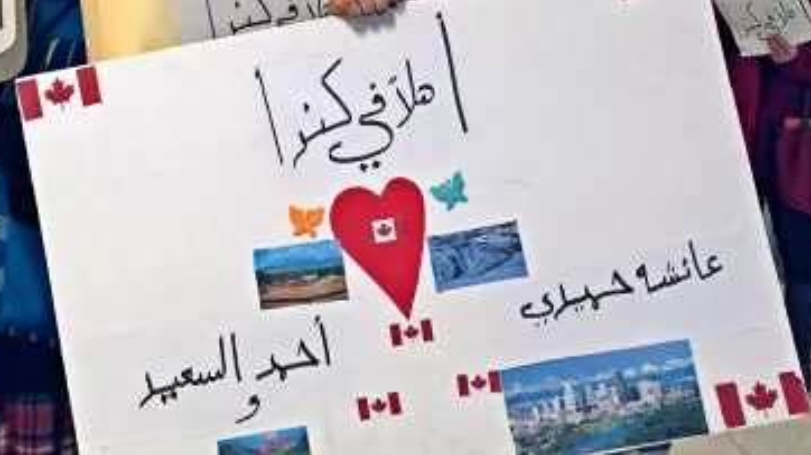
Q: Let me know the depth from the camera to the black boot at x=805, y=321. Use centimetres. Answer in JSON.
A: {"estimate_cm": 423}
